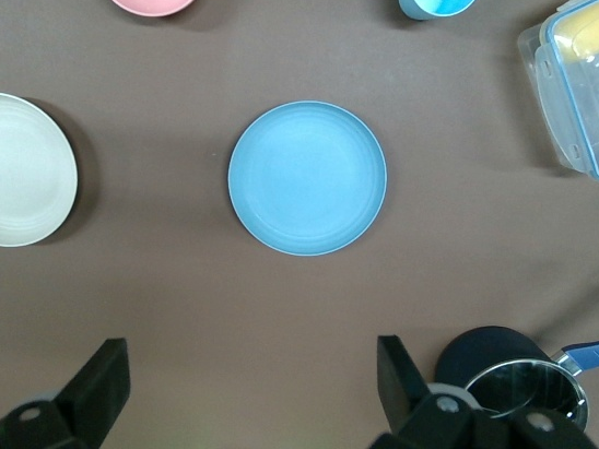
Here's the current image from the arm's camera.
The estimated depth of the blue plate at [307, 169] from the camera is 552 millimetres.
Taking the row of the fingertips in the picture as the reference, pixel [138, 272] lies above it.
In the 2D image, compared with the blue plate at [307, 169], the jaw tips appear lower.
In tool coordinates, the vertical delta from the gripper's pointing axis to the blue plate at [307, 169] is 39 millimetres up.
